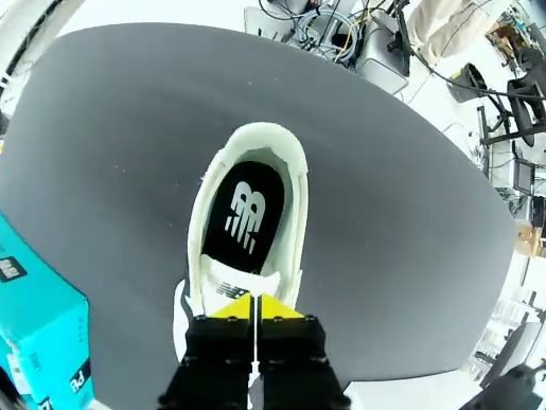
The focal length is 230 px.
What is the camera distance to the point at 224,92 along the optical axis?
227 millimetres

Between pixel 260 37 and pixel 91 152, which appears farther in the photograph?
pixel 260 37

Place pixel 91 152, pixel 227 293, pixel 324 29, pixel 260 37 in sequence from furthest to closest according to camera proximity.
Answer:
pixel 324 29, pixel 260 37, pixel 91 152, pixel 227 293

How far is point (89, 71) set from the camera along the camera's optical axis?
0.206 m

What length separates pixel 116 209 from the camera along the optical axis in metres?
0.215

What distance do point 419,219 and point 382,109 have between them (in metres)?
0.151

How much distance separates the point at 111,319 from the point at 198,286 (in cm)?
20.8

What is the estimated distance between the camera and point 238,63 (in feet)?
0.749

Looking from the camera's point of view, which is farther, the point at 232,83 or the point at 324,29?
the point at 324,29

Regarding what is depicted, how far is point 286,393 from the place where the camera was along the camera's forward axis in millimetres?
49

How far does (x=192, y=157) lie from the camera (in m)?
0.224

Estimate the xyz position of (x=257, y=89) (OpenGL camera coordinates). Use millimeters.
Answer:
(-16, 132, -231)

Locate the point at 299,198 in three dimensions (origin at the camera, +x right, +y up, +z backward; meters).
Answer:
(0.018, 0.004, -0.148)

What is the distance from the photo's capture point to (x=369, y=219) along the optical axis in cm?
24.5

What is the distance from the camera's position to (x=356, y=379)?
9.83 inches

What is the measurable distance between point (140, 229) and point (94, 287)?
120mm

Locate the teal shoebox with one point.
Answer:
[10, 285]

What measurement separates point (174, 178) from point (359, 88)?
0.251 metres
